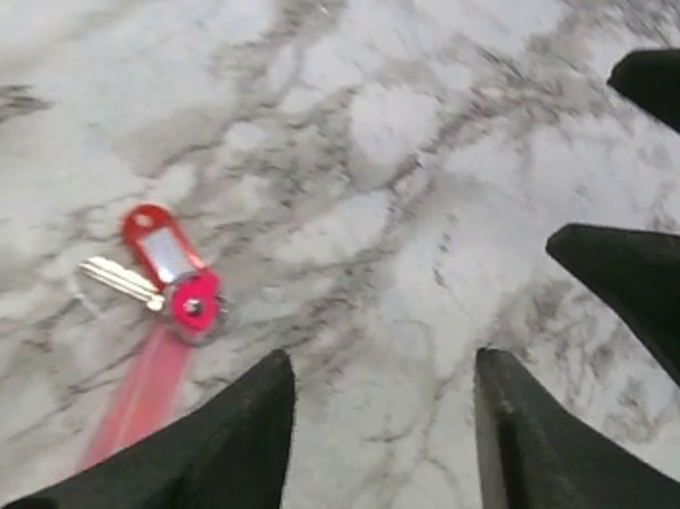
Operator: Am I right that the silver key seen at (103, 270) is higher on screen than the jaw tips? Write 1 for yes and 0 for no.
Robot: 1
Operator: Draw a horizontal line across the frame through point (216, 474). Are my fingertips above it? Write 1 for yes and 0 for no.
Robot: 1
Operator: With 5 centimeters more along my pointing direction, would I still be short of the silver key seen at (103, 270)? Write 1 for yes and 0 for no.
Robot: 1
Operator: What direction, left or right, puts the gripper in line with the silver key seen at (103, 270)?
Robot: left
